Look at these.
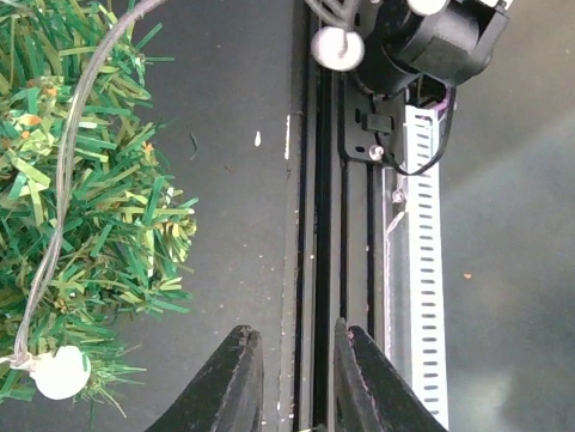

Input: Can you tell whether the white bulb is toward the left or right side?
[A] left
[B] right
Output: [A]
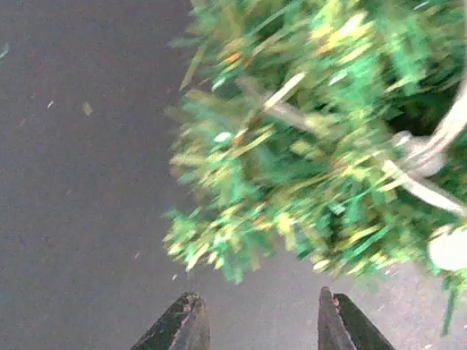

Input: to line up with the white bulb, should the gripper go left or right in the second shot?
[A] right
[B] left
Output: [A]
